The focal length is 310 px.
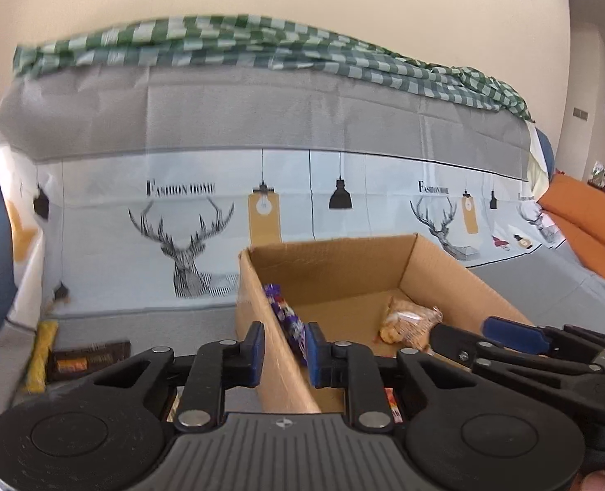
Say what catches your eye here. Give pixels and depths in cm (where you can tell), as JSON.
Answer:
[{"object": "green checked cloth", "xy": [253, 43], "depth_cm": 48.6}, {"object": "purple candy", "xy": [288, 322]}]

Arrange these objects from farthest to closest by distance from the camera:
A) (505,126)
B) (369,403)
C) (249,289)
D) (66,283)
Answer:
1. (505,126)
2. (66,283)
3. (249,289)
4. (369,403)

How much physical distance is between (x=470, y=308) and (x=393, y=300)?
0.128 metres

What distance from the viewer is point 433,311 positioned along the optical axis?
0.363 metres

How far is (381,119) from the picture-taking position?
65.3 centimetres

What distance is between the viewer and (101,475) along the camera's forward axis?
1.36 inches

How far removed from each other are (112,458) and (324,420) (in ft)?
0.151

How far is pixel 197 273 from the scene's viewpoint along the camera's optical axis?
495 mm

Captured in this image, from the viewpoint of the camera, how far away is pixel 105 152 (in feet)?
1.444

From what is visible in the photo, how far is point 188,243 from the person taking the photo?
20.45 inches

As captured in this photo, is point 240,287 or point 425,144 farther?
point 425,144

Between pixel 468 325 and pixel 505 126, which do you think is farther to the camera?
pixel 505 126

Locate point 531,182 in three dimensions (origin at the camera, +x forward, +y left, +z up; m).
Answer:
(1.030, -0.992, 0.280)

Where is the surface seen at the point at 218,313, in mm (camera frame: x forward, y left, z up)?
(425, 122, -98)

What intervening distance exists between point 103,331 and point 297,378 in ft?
1.011

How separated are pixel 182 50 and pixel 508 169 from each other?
1.083m

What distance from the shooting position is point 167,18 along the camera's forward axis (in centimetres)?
49.1

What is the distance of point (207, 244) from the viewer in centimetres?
53.1
